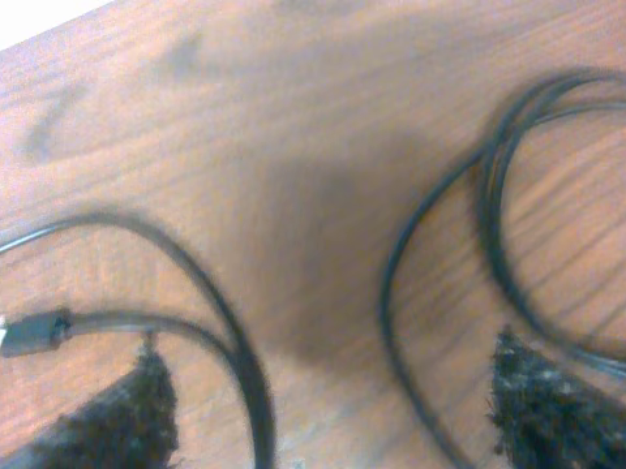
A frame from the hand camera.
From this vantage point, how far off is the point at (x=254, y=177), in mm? 211 mm
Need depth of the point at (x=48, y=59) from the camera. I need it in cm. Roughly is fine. 26 cm
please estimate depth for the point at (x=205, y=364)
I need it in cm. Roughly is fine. 18 cm
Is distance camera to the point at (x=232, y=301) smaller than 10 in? Yes
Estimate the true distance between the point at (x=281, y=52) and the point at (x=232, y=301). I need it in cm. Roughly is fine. 14 cm
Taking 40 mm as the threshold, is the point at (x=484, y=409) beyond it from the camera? Yes
